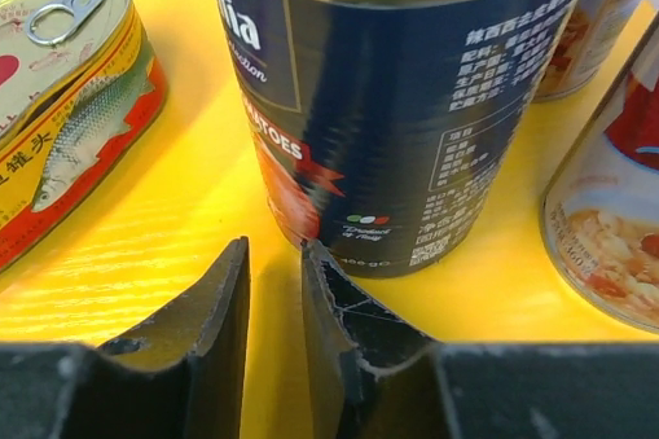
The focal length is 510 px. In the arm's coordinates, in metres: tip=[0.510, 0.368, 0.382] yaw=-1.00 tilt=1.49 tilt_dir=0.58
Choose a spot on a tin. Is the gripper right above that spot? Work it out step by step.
Tin: pixel (5, 105)
Spot straight below the gripper: (274, 254)
Error right in the picture ≈ -0.084 m
Error up in the picture ≈ 0.045 m
Picture right, in the arm's axes = (cos(yaw), sin(yaw)) = (cos(-1.00), sin(-1.00)) = (0.540, -0.841)
Picture up, in the arm's axes = (-sin(yaw), cos(yaw)) = (0.841, 0.540)
Move = error right × picture right + error up × picture up = -0.084 × (0.540, -0.841) + 0.045 × (0.841, 0.540) = (-0.008, 0.095) m
New position = tip + move = (0.510, 0.368) + (-0.008, 0.095) = (0.502, 0.463) m
Length of the move = √((-0.008)² + 0.095²) = 0.095 m
Lined up (within 0.02 m)? 0.095 ≥ 0.02, so no
